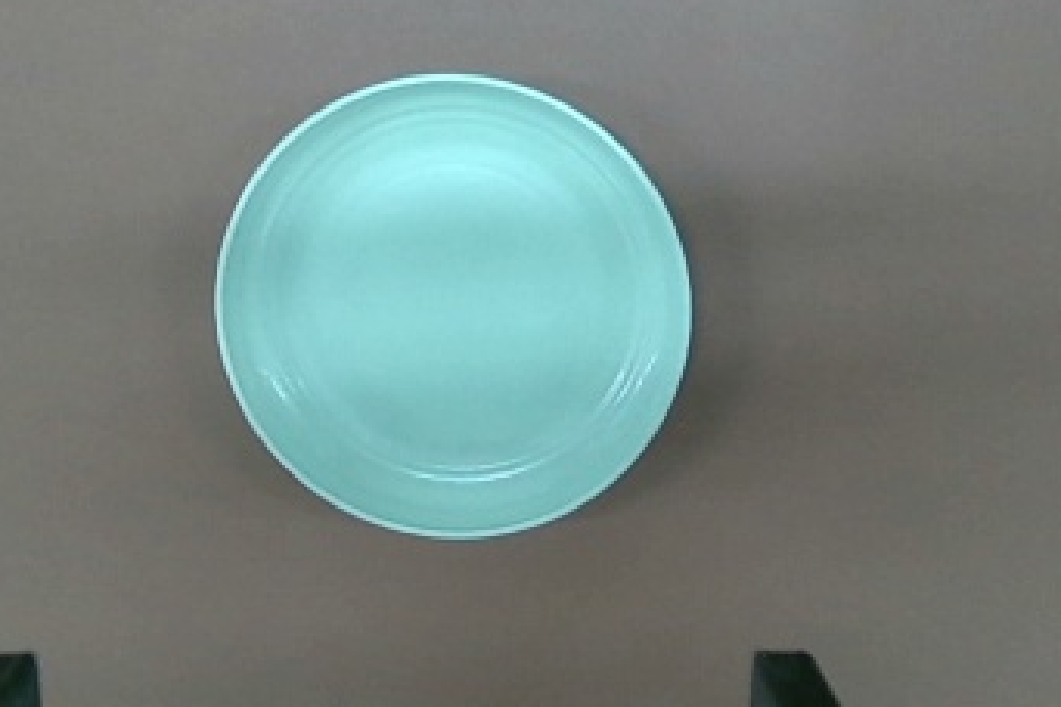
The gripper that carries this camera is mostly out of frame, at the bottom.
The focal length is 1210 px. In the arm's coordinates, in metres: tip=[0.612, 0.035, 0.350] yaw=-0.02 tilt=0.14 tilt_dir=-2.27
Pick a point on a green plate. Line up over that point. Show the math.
Green plate: pixel (454, 302)
Spot straight below the gripper: (525, 207)
Offset right in the picture ≈ -0.030 m
Offset up in the picture ≈ -0.041 m
Picture right, in the arm's axes = (cos(yaw), sin(yaw)) = (cos(-0.02), sin(-0.02)) = (1.000, -0.020)
Picture up, in the arm's axes = (-sin(yaw), cos(yaw)) = (0.020, 1.000)
Move = offset right × picture right + offset up × picture up = -0.030 × (1.000, -0.020) + (-0.041) × (0.020, 1.000) = (-0.031, -0.040) m
Goal = tip + move = (0.612, 0.035) + (-0.031, -0.040) = (0.581, -0.005) m
Distance to move = √((-0.031)² + (-0.040)²) = 0.051 m
Lined up before moving (within 0.02 m)? 0.051 ≥ 0.02, so no
